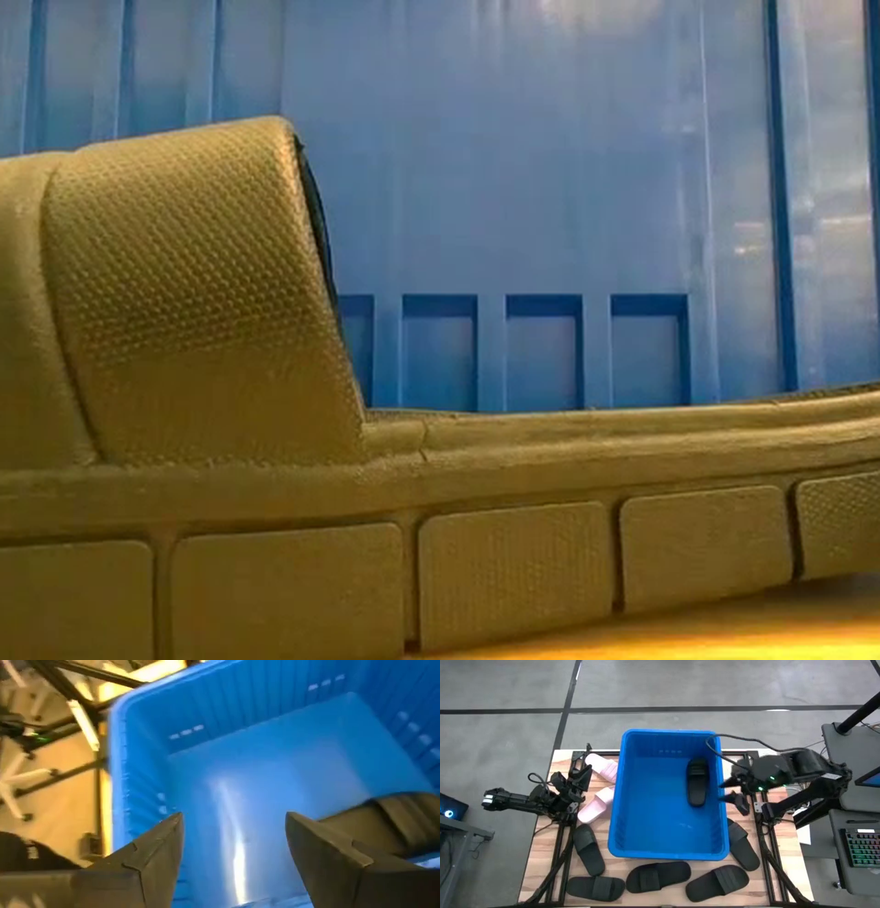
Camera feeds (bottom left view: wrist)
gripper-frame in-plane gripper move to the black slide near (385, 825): 264 millimeters to the right, 140 millimeters down
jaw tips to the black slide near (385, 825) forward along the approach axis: 222 millimeters
